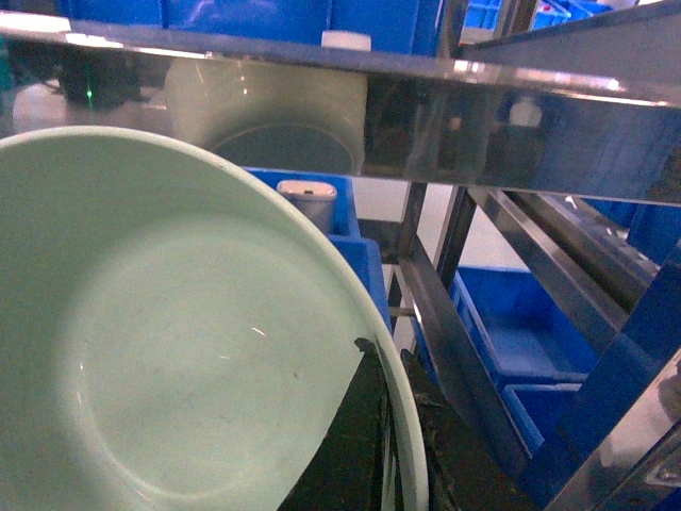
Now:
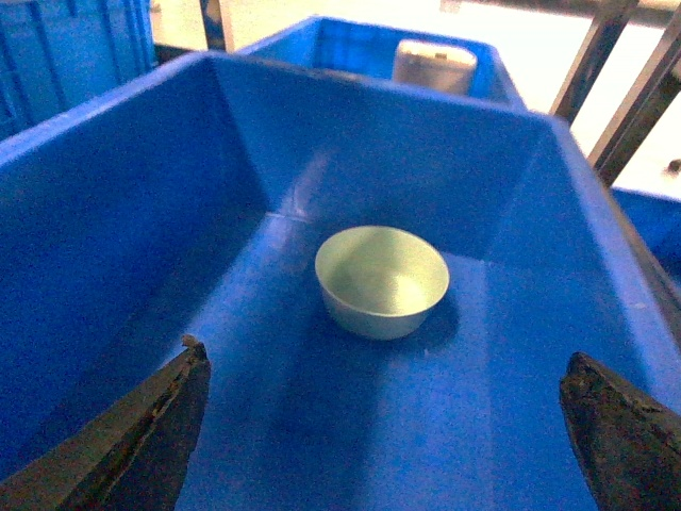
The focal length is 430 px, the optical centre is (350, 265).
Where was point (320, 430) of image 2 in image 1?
hidden
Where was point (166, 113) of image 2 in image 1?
hidden
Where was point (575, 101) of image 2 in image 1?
[414, 214]
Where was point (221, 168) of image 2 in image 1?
hidden
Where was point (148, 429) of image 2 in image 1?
on the gripper
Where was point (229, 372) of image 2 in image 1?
hidden
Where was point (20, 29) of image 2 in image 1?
out of view
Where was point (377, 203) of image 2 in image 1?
hidden
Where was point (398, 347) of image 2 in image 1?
hidden
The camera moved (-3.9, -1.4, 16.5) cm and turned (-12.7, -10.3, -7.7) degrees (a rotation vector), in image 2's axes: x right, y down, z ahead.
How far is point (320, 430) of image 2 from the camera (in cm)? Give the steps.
Match in image 1: hidden, so can't triangulate
Depth: about 31.7 cm
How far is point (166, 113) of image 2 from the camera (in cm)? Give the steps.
Match in image 1: hidden, so can't triangulate
Depth: about 36.4 cm
